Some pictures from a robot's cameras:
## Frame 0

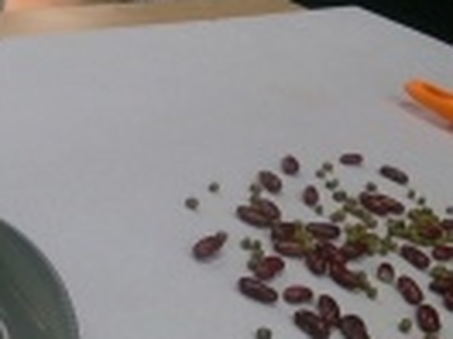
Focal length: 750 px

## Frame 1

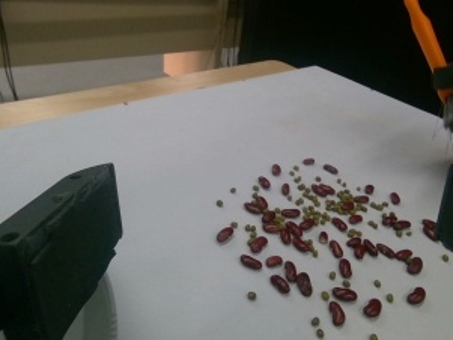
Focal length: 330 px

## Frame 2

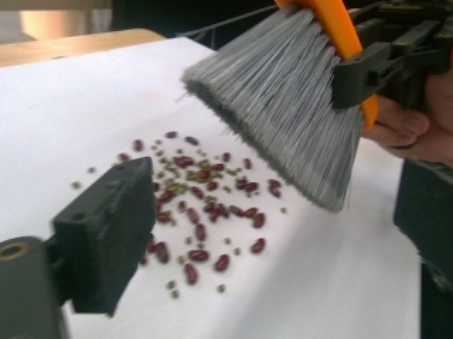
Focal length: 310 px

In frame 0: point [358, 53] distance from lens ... 61.9 cm
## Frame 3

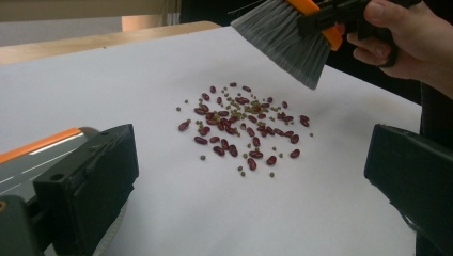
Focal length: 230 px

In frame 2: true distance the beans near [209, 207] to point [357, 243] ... 14.4 cm
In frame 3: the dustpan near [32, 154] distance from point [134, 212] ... 10.8 cm
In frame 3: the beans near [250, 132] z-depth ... 29.5 cm
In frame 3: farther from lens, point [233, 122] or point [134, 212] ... Point [233, 122]
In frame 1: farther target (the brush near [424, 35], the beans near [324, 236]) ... The brush
